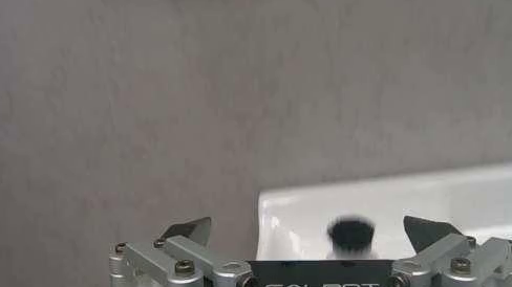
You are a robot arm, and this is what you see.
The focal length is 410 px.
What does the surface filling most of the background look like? It is a plain grey surface with a faint mottled pattern.
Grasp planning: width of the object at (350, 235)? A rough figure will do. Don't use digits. Three centimetres.
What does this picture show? A robot gripper with silver linkages and dark fingertips is over a grey surface, near a glossy white tray-like object and a blurry black-topped item.
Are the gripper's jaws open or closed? The gripper's jaws are open, spread wide apart.
